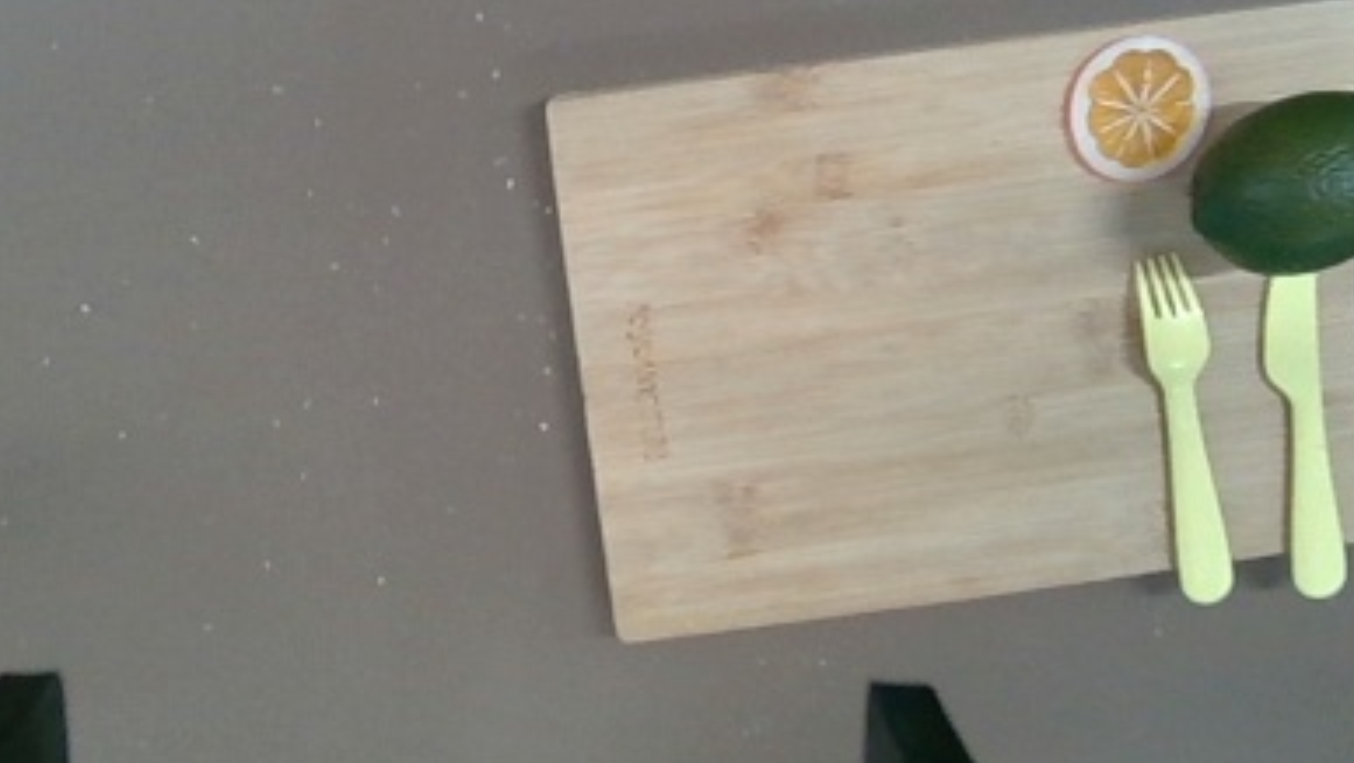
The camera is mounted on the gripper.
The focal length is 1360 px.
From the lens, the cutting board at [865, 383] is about 55.9 cm away.
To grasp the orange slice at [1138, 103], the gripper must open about 5.6 cm.
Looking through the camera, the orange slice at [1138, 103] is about 53.3 cm away.
